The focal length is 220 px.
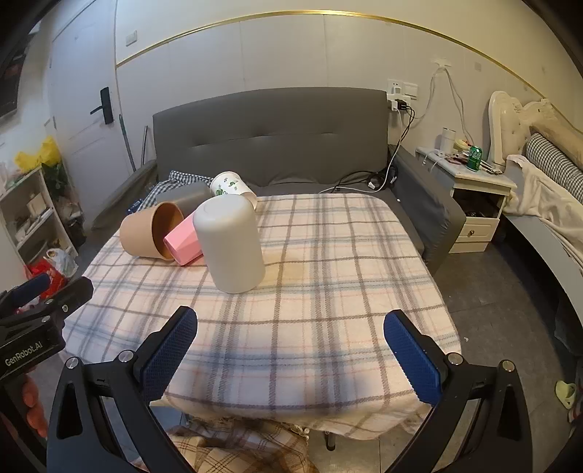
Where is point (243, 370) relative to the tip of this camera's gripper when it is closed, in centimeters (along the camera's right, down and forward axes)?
(-4.7, 8.3, 5.5)

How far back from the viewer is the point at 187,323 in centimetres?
9.4

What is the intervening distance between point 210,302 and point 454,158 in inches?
45.47

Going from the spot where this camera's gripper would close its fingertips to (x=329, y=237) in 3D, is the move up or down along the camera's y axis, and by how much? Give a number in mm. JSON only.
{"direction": "up", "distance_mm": 47}

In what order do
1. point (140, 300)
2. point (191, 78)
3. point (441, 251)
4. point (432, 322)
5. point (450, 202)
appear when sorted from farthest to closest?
point (191, 78)
point (441, 251)
point (450, 202)
point (140, 300)
point (432, 322)

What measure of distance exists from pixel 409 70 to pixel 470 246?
0.982m

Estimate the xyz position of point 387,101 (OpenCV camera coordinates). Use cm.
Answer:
(44.5, -66.7, 82.2)

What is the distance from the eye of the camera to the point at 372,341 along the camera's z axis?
0.201 metres

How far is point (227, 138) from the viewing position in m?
0.918

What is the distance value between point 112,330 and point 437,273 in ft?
3.782

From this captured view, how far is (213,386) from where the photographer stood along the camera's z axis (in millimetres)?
169

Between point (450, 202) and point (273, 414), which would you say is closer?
point (273, 414)

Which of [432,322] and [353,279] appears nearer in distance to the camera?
[432,322]

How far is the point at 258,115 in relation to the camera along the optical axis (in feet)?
2.835

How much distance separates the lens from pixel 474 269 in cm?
88.1

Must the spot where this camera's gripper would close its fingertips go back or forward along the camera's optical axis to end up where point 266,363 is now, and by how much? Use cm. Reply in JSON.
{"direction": "forward", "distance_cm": 6.2}

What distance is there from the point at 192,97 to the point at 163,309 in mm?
1110

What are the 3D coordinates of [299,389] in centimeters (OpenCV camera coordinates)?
(0.7, 12.8, 16.8)

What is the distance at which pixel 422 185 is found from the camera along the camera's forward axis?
0.672m

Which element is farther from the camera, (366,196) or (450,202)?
(450,202)

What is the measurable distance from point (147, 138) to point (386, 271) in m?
1.356

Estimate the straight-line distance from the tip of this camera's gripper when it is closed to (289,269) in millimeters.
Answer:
164

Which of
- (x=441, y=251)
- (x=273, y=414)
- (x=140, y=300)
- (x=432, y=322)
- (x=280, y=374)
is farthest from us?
(x=441, y=251)

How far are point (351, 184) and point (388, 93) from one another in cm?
52.5

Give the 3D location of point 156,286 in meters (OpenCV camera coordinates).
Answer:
(-0.190, 0.060, 0.272)

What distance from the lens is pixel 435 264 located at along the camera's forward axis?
2.141 ft

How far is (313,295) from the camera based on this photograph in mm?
256
